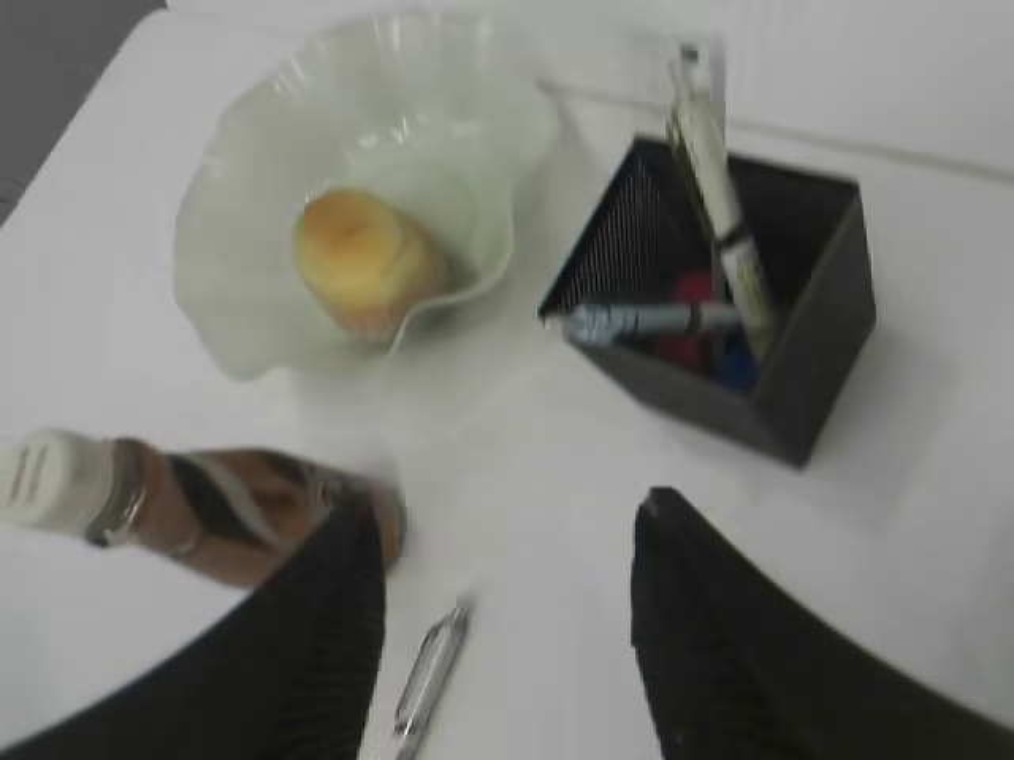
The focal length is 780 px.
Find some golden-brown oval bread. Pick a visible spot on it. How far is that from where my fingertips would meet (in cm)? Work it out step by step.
Where the fingertips would meet: pixel (502, 512), depth ~ 12.1 cm
Golden-brown oval bread: pixel (368, 252), depth ~ 33.2 cm
Ahead = object depth - fingertip depth = 33.2 - 12.1 = 21.1 cm
Right of the fingertips ~ -5.9 cm
Down from the fingertips ~ -6.7 cm
Straight-line distance = sqrt(ahead**2 + right**2 + down**2) = sqrt(21.1**2 + (-5.9)**2 + (-6.7)**2) = 22.9 cm
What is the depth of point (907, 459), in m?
0.281
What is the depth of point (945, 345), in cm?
28.9
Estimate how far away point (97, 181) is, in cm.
58.3
